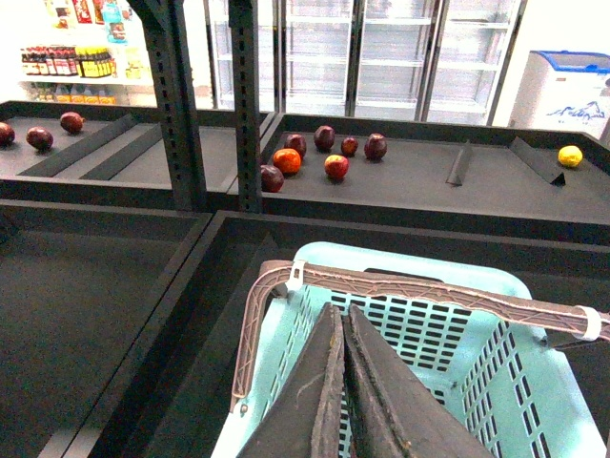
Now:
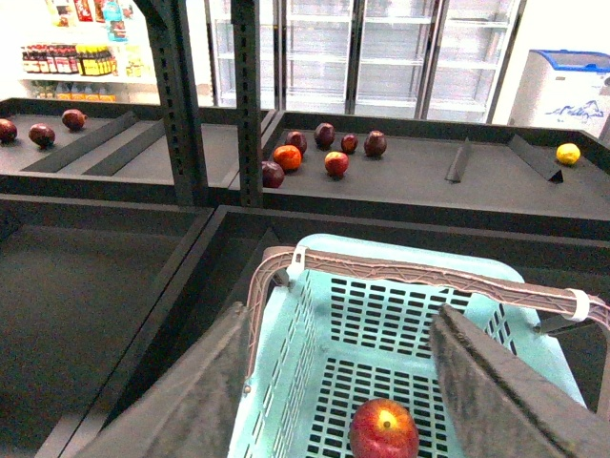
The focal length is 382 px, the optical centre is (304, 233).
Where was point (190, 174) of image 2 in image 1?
[187, 178]
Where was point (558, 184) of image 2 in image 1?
[560, 187]
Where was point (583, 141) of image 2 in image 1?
[585, 143]
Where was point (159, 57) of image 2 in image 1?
[156, 61]
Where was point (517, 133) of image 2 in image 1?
[517, 135]
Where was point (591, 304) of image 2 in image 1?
[603, 323]
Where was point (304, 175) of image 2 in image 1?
[304, 178]
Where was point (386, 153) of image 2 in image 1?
[387, 156]
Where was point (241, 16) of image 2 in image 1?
[239, 19]
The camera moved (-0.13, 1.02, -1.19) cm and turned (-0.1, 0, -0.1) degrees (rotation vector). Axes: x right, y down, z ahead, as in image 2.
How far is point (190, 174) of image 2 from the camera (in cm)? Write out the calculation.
Match in image 1: (187, 178)
Lens distortion: small
Without the rotation = (187, 178) rotated by (0.1, 0, 0.1) degrees = (187, 177)
Shift in x = 187 - 190 = -3 px, too small to triangulate
Depth ≈ 83.7 cm
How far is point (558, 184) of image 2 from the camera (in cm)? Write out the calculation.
Match in image 1: (560, 187)
Lens distortion: small
Without the rotation = (560, 187) rotated by (0.1, 0, 0.1) degrees = (560, 187)
Shift in y = 187 - 184 = 3 px, too small to triangulate
Depth ≈ 119.0 cm
